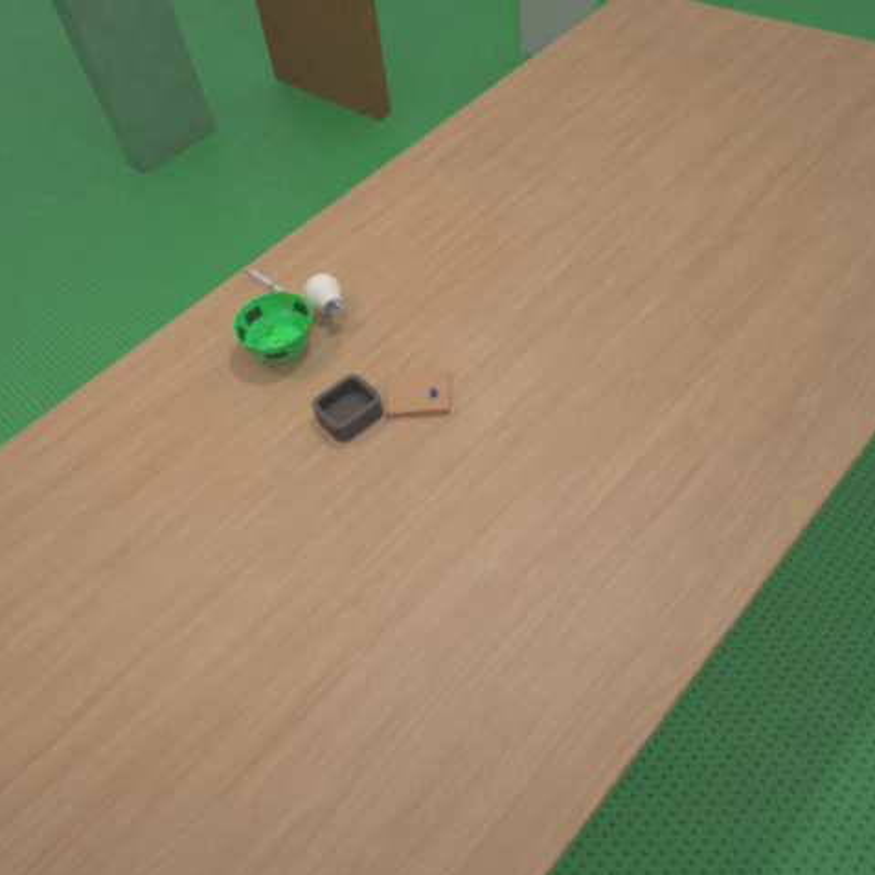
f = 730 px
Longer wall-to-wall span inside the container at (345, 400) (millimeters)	60
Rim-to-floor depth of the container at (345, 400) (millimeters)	23
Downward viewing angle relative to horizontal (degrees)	54
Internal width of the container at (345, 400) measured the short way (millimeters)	50
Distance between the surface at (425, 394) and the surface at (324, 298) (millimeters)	211
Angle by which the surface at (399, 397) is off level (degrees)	0
